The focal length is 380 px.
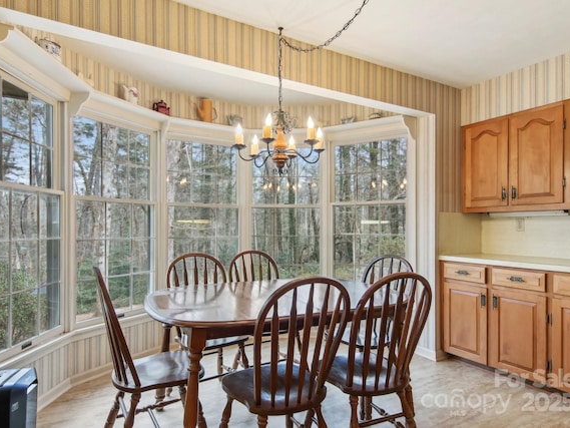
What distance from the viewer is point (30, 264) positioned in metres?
2.42

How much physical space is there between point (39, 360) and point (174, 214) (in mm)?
1630

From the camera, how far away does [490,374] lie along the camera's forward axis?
307cm

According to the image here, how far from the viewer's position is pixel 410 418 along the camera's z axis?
1.86m

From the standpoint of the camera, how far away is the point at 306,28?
2.51m

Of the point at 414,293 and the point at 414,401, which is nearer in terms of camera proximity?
the point at 414,293

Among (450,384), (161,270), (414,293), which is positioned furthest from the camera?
(161,270)

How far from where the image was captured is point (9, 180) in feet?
7.36

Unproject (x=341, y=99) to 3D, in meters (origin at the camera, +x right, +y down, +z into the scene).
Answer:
(0.44, -0.91, 3.02)

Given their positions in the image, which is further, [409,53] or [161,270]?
[161,270]

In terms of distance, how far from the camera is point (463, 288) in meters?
3.26

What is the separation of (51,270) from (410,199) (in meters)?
3.02

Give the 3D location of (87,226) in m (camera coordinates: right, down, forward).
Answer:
(-1.56, 0.09, 2.97)

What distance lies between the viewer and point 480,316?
3.12 meters

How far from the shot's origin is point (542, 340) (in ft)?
8.97

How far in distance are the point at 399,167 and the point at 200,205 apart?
1.98 m

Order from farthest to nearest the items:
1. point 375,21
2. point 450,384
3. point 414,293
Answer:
point 450,384
point 375,21
point 414,293

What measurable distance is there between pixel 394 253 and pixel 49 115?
311 cm

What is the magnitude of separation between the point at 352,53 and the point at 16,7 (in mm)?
2106

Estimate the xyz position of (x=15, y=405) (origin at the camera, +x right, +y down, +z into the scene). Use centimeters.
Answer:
(-129, 91, 179)

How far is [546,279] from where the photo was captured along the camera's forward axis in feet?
8.91

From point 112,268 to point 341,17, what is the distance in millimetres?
2581

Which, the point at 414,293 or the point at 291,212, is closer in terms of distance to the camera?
the point at 414,293
